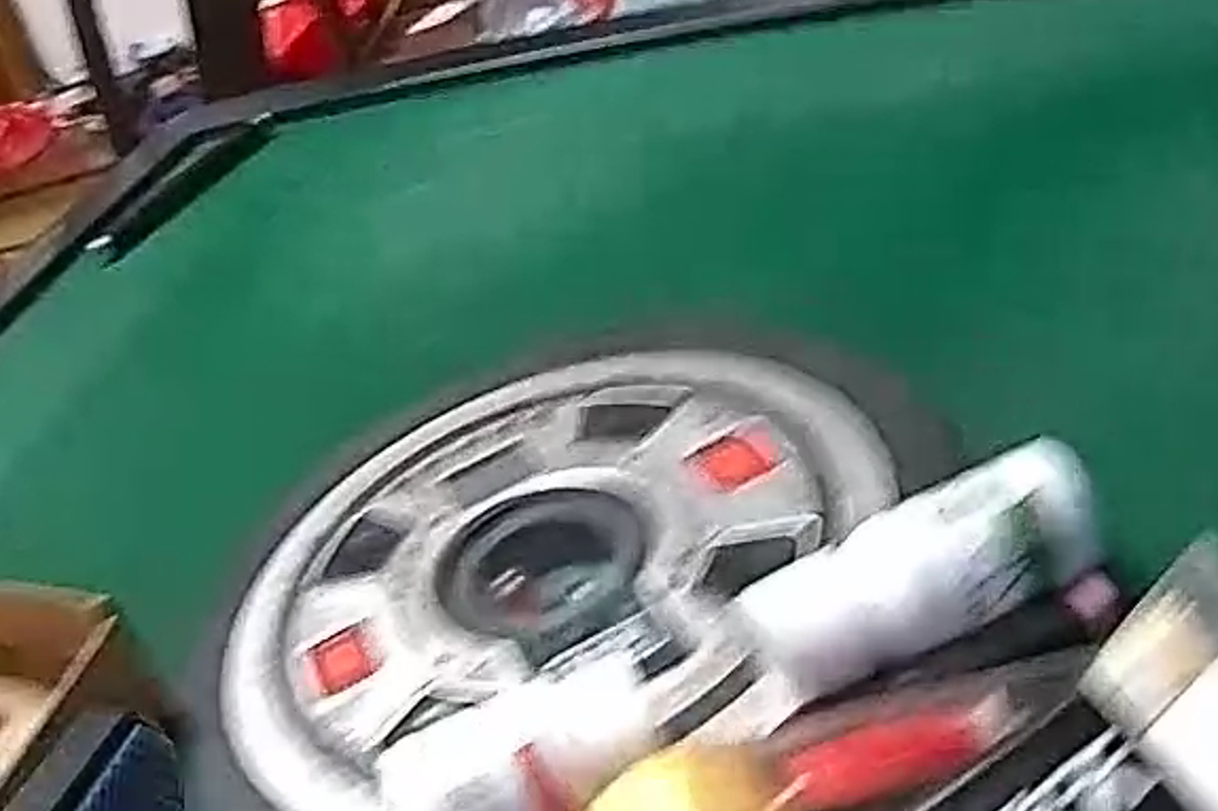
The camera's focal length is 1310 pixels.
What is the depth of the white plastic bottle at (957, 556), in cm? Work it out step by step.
Physical size ~ 8.2 cm
Endpoints: (754, 649), (1094, 494)
Size in the image = sqrt((1094 - 754)**2 + (649 - 494)**2) = 374 px
Distance from the camera = focal length * physical size / size in the image = 1310 * 8.2 / 374 = 28.7 cm
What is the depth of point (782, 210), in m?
0.496
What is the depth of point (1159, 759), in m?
0.198
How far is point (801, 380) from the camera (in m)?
0.396
